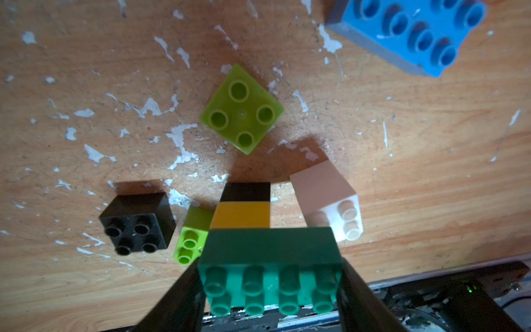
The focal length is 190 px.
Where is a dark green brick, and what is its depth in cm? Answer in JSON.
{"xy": [269, 248], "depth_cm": 8.5}
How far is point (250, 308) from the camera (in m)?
0.087
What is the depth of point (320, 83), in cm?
11.8
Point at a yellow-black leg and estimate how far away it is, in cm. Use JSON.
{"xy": [242, 212], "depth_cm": 11.9}
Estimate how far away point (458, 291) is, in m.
0.245
